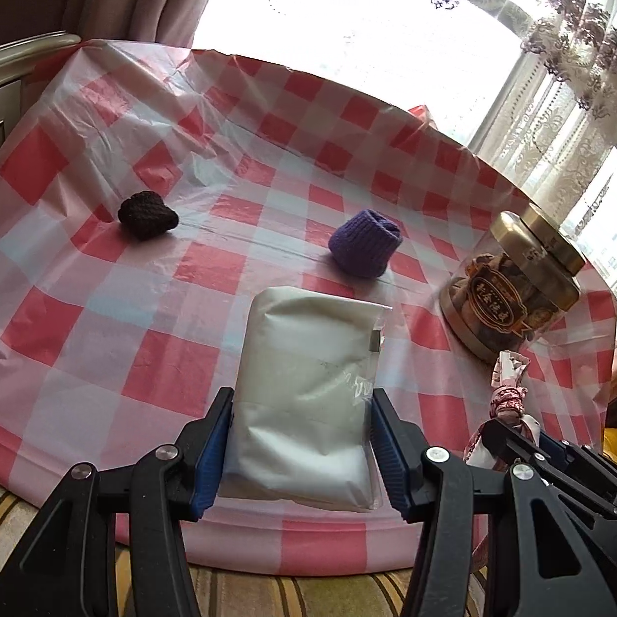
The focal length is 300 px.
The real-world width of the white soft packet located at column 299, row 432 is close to 4.8 cm.
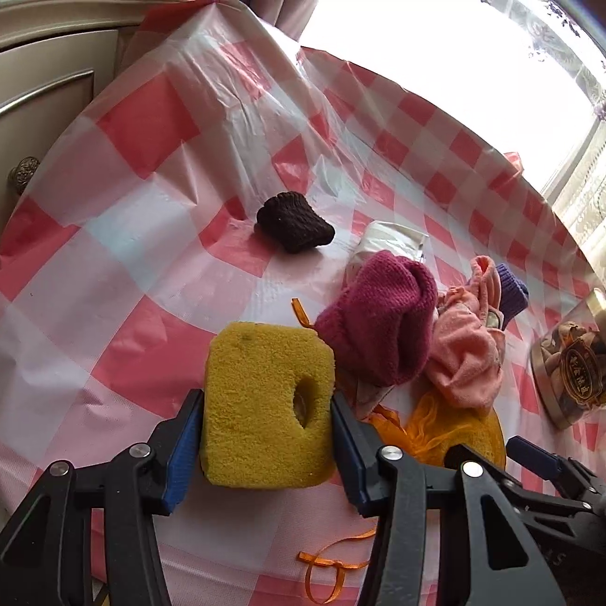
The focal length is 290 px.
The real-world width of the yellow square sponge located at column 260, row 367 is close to 4.7 cm.
